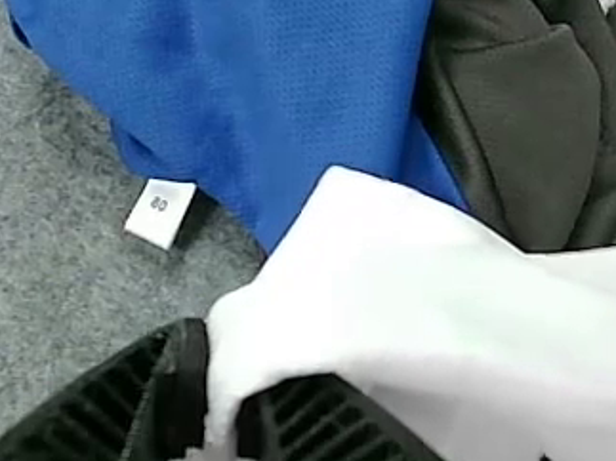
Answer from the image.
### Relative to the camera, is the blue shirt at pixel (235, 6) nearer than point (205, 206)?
yes

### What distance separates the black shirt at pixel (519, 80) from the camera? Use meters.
0.19m

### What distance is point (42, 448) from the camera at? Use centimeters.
10cm

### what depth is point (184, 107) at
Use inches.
7in

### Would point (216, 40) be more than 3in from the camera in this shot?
yes

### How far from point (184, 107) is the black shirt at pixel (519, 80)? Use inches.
3in

